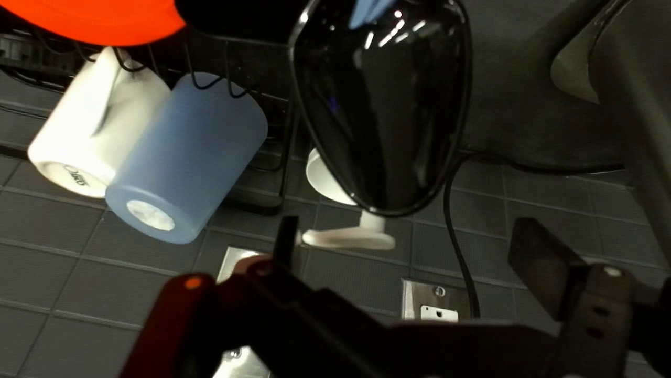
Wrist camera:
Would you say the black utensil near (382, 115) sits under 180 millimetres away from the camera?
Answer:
yes
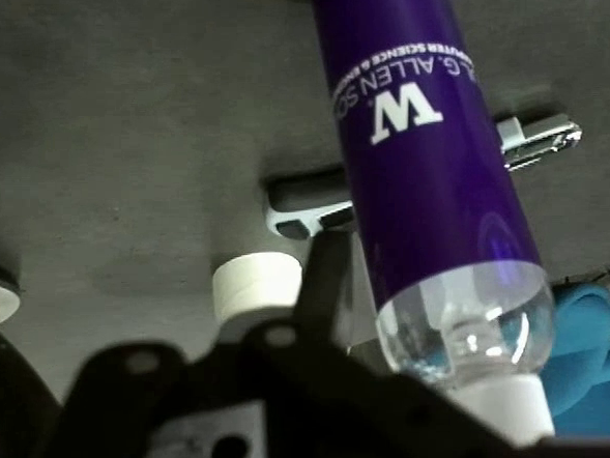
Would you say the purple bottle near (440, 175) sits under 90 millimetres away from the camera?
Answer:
no
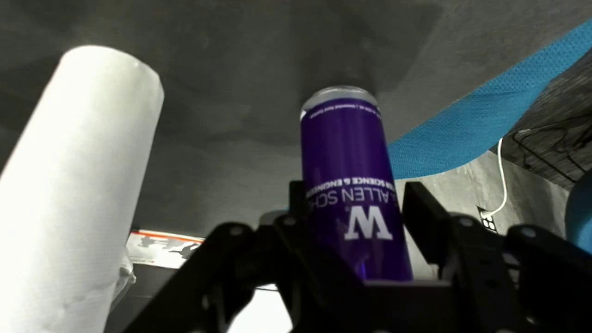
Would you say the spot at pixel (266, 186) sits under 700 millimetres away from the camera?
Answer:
yes
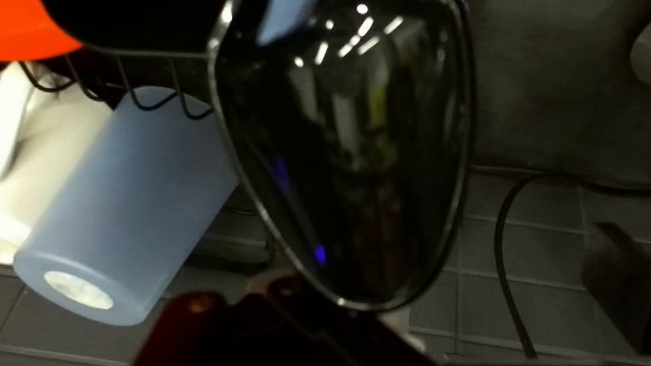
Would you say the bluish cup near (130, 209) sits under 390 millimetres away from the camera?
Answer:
yes
